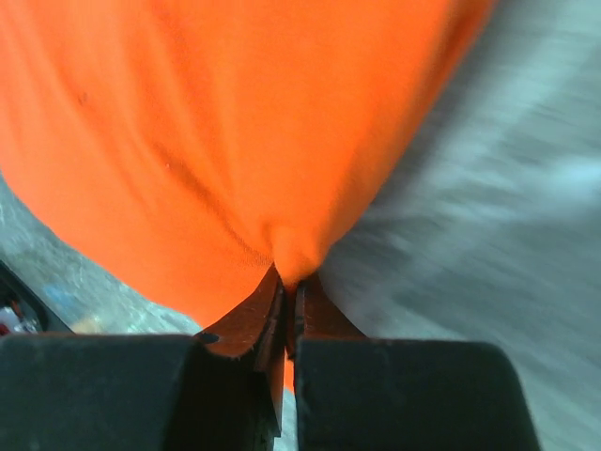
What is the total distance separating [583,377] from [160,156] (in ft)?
0.597

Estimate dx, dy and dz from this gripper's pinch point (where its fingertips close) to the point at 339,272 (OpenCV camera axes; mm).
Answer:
(18, 2, 4)

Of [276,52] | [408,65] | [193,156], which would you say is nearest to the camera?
[408,65]

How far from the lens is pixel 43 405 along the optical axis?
3.0cm

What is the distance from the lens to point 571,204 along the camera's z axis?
9.6 cm

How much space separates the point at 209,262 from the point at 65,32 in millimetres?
130

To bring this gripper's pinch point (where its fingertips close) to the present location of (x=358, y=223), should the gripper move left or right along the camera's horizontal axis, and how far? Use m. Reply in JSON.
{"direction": "right", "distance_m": 0.024}

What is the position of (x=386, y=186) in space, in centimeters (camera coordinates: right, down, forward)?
(2.6, -1.2, 12.4)

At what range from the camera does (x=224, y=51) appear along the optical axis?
12.7cm

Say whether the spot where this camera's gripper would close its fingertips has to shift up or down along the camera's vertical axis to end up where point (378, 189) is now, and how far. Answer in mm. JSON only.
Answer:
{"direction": "up", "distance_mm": 30}

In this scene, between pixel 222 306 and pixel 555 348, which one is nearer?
pixel 555 348

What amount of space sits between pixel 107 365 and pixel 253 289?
0.482 feet

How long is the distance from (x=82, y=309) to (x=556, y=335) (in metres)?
0.429

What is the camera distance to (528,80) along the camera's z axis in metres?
0.089

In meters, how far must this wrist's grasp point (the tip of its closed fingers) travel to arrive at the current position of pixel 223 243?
0.043

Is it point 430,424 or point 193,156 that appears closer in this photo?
point 430,424

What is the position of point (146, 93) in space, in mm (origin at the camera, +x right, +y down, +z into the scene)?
(-69, -56, 157)

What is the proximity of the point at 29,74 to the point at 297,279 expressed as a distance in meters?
0.207

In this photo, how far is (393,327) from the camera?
151mm

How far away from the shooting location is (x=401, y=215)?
12.5 centimetres

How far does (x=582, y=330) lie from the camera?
109 millimetres

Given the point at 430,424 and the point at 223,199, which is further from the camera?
the point at 223,199

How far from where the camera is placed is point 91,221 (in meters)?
0.242

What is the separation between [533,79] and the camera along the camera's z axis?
8.8cm

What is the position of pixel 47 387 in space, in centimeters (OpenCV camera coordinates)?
(-2.2, 1.4, 3.1)

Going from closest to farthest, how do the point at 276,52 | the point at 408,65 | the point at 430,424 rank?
the point at 430,424 < the point at 408,65 < the point at 276,52

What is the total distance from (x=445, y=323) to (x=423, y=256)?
2.8 cm
